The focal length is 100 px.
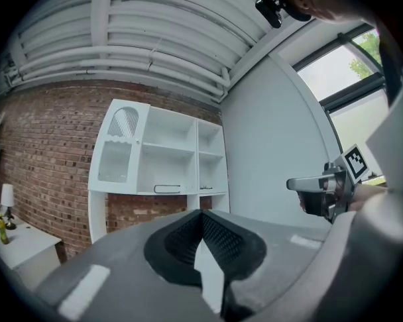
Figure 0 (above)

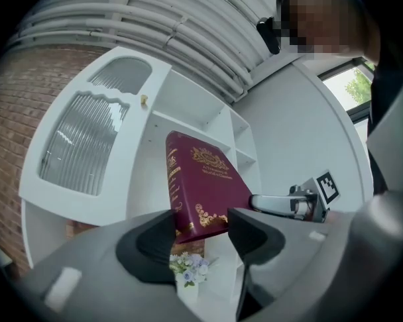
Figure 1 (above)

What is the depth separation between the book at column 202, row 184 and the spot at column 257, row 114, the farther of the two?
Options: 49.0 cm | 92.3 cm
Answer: 92.3 cm
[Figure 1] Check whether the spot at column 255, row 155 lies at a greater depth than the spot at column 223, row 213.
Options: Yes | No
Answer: Yes
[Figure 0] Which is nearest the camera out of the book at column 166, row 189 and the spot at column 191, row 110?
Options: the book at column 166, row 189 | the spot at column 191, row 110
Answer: the book at column 166, row 189
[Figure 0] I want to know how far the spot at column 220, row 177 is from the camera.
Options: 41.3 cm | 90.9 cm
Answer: 90.9 cm
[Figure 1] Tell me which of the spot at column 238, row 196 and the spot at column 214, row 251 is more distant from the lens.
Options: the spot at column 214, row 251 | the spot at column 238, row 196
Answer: the spot at column 214, row 251
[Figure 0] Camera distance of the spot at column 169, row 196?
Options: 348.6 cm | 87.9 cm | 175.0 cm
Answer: 87.9 cm
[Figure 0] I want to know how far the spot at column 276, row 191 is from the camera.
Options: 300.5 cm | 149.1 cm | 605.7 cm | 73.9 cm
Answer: 73.9 cm
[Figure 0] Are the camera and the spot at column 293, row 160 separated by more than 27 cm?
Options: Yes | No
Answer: Yes
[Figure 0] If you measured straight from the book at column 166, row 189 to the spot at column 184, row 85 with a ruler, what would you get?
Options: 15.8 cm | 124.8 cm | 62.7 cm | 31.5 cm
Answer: 124.8 cm
